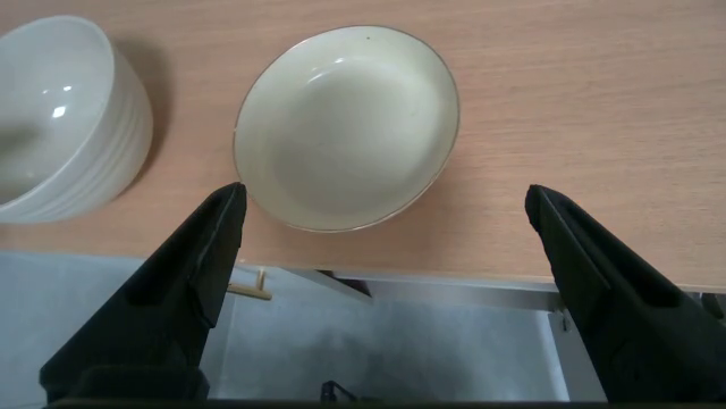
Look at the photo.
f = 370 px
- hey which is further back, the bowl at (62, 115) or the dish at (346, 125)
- The bowl.
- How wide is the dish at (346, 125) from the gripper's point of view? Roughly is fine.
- 14 centimetres.
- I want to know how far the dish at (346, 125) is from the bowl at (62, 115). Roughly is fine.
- 25 centimetres.
